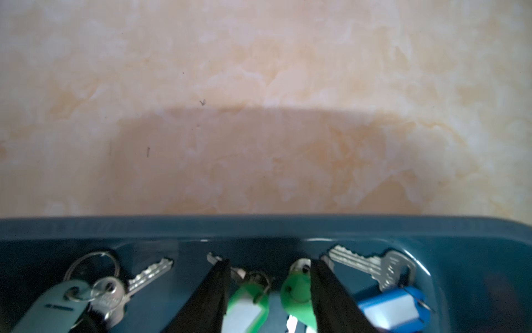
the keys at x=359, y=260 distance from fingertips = 6 centimeters
